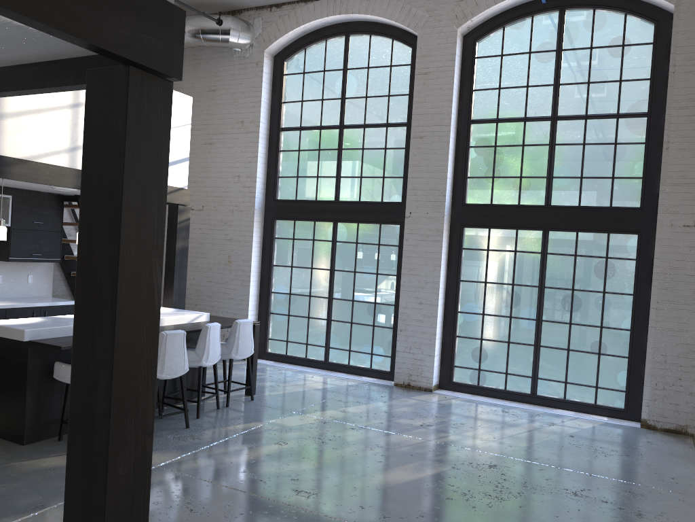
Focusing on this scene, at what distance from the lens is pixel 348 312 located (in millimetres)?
8853

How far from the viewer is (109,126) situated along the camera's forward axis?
1563 mm

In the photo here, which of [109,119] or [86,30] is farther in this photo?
[109,119]

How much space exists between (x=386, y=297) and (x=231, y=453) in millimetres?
3980

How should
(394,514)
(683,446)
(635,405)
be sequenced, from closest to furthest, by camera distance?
(394,514) → (683,446) → (635,405)

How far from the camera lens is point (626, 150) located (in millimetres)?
7184

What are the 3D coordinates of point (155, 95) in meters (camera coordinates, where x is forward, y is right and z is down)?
(1.62, -0.52, -0.47)

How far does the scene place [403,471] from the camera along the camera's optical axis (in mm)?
4932

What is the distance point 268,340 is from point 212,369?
4.07 feet

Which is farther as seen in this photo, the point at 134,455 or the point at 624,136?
the point at 624,136

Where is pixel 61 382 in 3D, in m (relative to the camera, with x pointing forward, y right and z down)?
(5.22, -2.48, 0.97)

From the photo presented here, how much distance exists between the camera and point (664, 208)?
6.72 metres

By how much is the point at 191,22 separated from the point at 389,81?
313 cm

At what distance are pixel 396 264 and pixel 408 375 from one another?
5.10ft

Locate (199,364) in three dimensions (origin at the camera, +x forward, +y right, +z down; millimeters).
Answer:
(6033, -1487, 944)

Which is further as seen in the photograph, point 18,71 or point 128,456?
point 18,71

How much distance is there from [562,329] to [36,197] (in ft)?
22.5

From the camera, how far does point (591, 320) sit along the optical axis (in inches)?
289

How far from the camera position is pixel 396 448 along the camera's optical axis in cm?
549

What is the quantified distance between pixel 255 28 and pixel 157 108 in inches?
326

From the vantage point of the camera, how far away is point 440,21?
7.90m

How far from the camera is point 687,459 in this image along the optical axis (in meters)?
5.76

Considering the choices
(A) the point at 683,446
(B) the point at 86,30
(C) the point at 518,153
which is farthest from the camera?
(C) the point at 518,153
